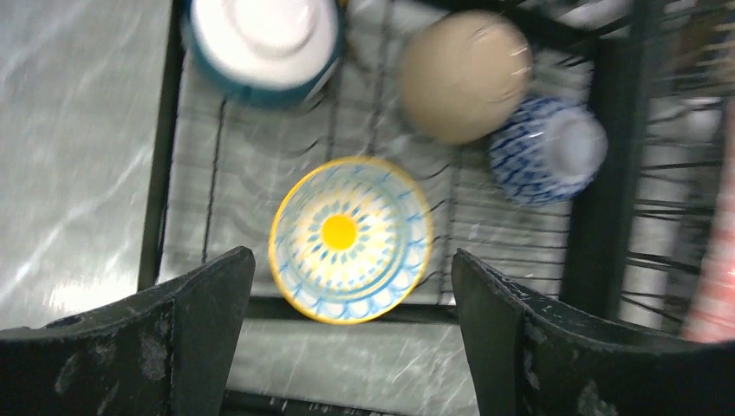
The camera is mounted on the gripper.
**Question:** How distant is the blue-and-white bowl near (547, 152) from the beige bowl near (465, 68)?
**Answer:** 11.3 cm

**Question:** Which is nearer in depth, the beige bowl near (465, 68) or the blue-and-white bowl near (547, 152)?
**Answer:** the beige bowl

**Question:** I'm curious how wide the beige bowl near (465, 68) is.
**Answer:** 11.3 cm

